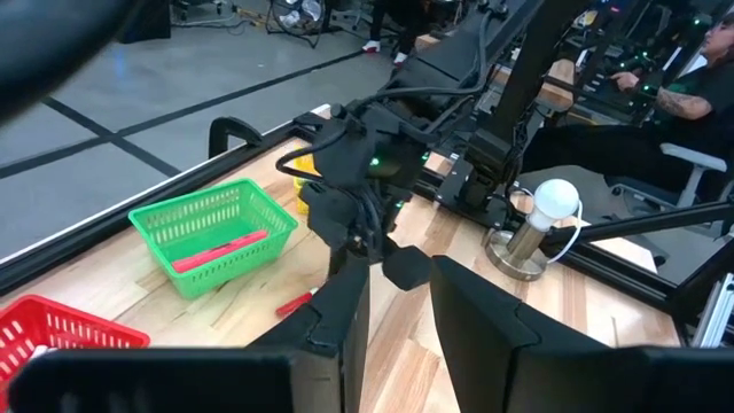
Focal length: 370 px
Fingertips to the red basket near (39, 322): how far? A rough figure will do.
Around 36 centimeters, I'd say.
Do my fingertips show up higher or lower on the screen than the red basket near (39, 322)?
In the photo, the fingertips appear higher than the red basket near (39, 322).
